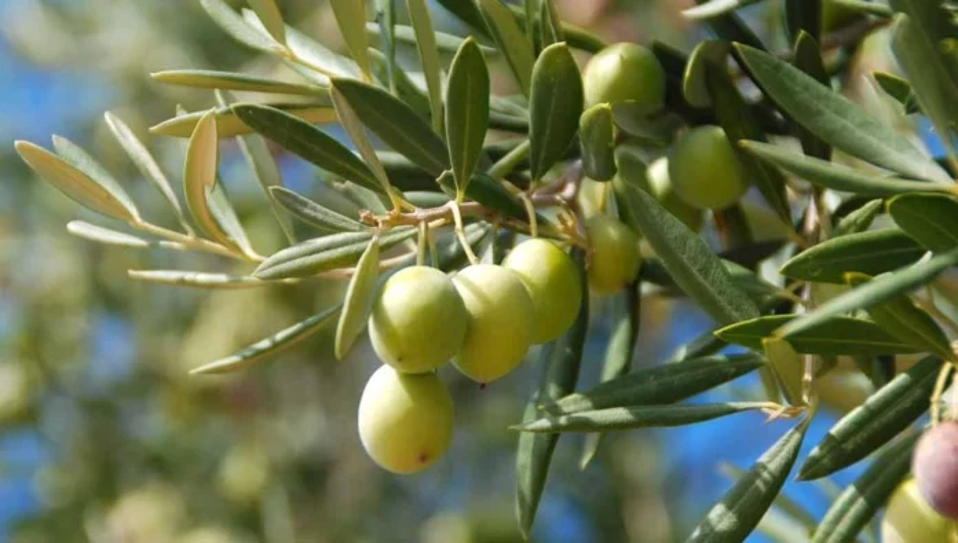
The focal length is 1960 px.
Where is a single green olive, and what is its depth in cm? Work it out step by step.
Position in the image: (493, 322)
Opposite edges: (490, 381), (494, 266)
Span in the image = sqrt((494 - 490)^2 + (381 - 266)^2) = 115 px
Physical span ≈ 2.2 cm
Distance = focal length * physical span / span in the image = 1960 * 2.2 / 115 = 37.5 cm
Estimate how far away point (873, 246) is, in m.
0.360
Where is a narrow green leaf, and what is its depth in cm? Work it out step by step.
Position in the image: (639, 418)
Opposite edges: (518, 426), (765, 407)
Span in the image = sqrt((765 - 518)^2 + (426 - 407)^2) = 248 px
Physical span ≈ 4.8 cm
Distance = focal length * physical span / span in the image = 1960 * 4.8 / 248 = 37.9 cm
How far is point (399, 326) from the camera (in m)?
0.365
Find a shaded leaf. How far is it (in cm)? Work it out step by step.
Position in the image: (836, 117)
Opposite edges: (737, 48), (949, 180)
Span in the image = sqrt((949 - 737)^2 + (180 - 48)^2) = 250 px
Physical span ≈ 4.6 cm
Distance = focal length * physical span / span in the image = 1960 * 4.6 / 250 = 36.1 cm
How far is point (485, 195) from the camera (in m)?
0.403
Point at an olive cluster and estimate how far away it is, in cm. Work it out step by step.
Position in the image: (471, 334)
Opposite edges: (358, 422), (617, 222)
Span in the image = sqrt((617 - 358)^2 + (422 - 222)^2) = 327 px
Physical span ≈ 6.3 cm
Distance = focal length * physical span / span in the image = 1960 * 6.3 / 327 = 37.8 cm
